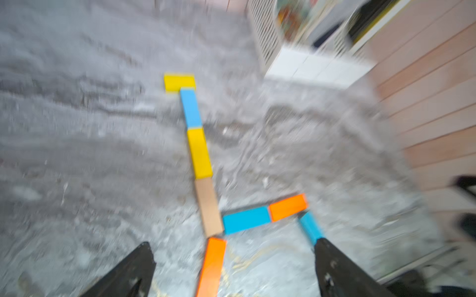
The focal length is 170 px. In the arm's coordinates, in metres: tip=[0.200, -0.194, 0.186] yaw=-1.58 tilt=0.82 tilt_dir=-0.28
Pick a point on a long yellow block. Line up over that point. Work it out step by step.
Long yellow block: pixel (197, 142)
Spot straight below the gripper: (202, 223)
Offset right in the image ≈ -0.015 m
Offset up in the image ≈ 0.128 m
Image right, in the arm's axes = (cos(yaw), sin(yaw)) = (cos(-1.58), sin(-1.58)) = (-0.009, -1.000)
Image up, in the arm's axes = (-sin(yaw), cos(yaw)) = (1.000, -0.009)
Move = offset right × image right + offset up × image up = -0.015 × (-0.009, -1.000) + 0.128 × (1.000, -0.009) = (0.128, 0.014) m
New position = tip + move = (0.200, -0.194) + (0.128, 0.014) = (0.328, -0.180) m
Distance to move = √(0.128² + 0.014²) = 0.129 m
Lined up before the move (within 0.02 m)? 0.129 ≥ 0.02, so no
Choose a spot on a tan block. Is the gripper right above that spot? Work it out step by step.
Tan block: pixel (212, 222)
Spot straight below the gripper: (202, 223)
Offset right in the image ≈ 0.016 m
Offset up in the image ≈ 0.001 m
Image right, in the arm's axes = (cos(yaw), sin(yaw)) = (cos(-1.58), sin(-1.58)) = (-0.009, -1.000)
Image up, in the arm's axes = (-sin(yaw), cos(yaw)) = (1.000, -0.009)
Move = offset right × image right + offset up × image up = 0.016 × (-0.009, -1.000) + 0.001 × (1.000, -0.009) = (0.001, -0.016) m
New position = tip + move = (0.200, -0.194) + (0.001, -0.016) = (0.201, -0.210) m
Distance to move = √(0.001² + (-0.016)²) = 0.016 m
Lined up (within 0.02 m)? 0.016 < 0.02, so yes
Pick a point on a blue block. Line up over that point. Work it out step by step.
Blue block: pixel (245, 220)
Spot straight below the gripper: (202, 223)
Offset right in the image ≈ 0.075 m
Offset up in the image ≈ 0.003 m
Image right, in the arm's axes = (cos(yaw), sin(yaw)) = (cos(-1.58), sin(-1.58)) = (-0.009, -1.000)
Image up, in the arm's axes = (-sin(yaw), cos(yaw)) = (1.000, -0.009)
Move = offset right × image right + offset up × image up = 0.075 × (-0.009, -1.000) + 0.003 × (1.000, -0.009) = (0.002, -0.075) m
New position = tip + move = (0.200, -0.194) + (0.002, -0.075) = (0.202, -0.269) m
Distance to move = √(0.002² + (-0.075)²) = 0.075 m
Lined up before the move (within 0.02 m)? 0.075 ≥ 0.02, so no
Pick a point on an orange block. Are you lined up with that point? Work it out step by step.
Orange block: pixel (291, 205)
Spot straight below the gripper: (202, 223)
Offset right in the image ≈ 0.175 m
Offset up in the image ≈ 0.025 m
Image right, in the arm's axes = (cos(yaw), sin(yaw)) = (cos(-1.58), sin(-1.58)) = (-0.009, -1.000)
Image up, in the arm's axes = (-sin(yaw), cos(yaw)) = (1.000, -0.009)
Move = offset right × image right + offset up × image up = 0.175 × (-0.009, -1.000) + 0.025 × (1.000, -0.009) = (0.023, -0.175) m
New position = tip + move = (0.200, -0.194) + (0.023, -0.175) = (0.223, -0.369) m
Distance to move = √(0.023² + (-0.175)²) = 0.177 m
Lined up (within 0.02 m)? 0.177 ≥ 0.02, so no
